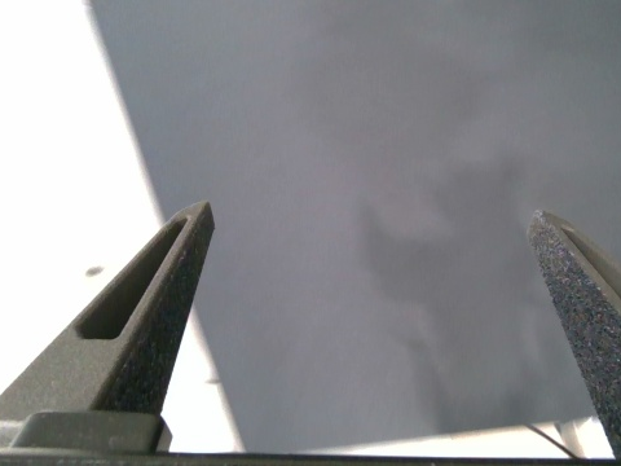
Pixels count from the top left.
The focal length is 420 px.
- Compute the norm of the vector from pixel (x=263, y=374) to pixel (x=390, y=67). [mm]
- Roughly 282 mm in a straight line.
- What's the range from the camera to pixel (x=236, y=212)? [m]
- Its depth is about 0.364 m.
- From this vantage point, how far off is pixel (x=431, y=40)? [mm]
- I'd say 288 mm.
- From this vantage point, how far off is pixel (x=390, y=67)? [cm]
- About 30.1 cm from the camera.
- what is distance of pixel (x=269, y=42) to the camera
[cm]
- Around 32.7 cm.
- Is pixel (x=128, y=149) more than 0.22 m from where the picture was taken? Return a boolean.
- true
